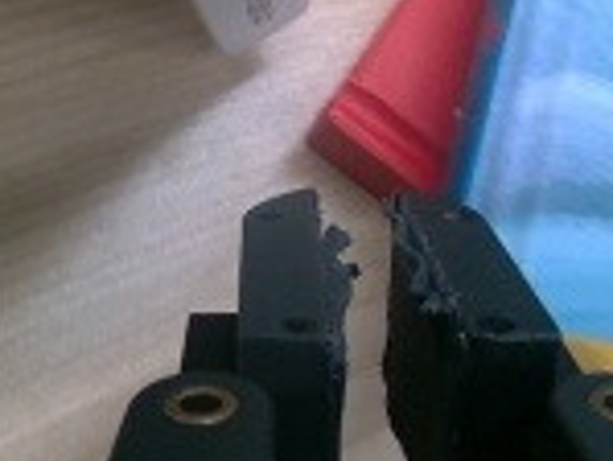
Under 10 cm from the camera, the spot at (512, 88)? Return a boolean.
false

Under 30 cm from the camera, the spot at (512, 113)? Return a boolean.
true

Under 5 cm from the camera, the spot at (92, 273)? Return a boolean.
false

